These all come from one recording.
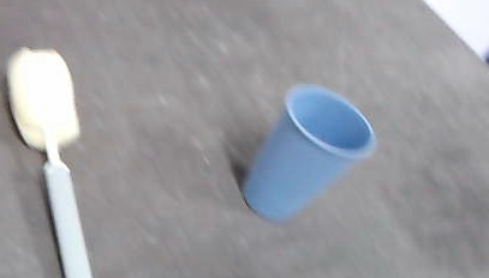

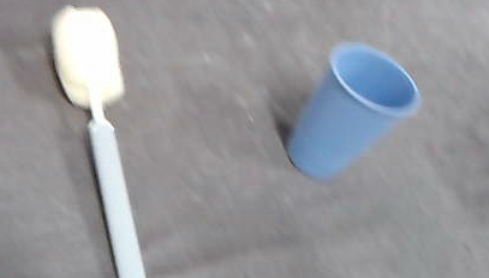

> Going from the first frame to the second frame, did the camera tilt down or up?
Down.
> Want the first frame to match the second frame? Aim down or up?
Down.
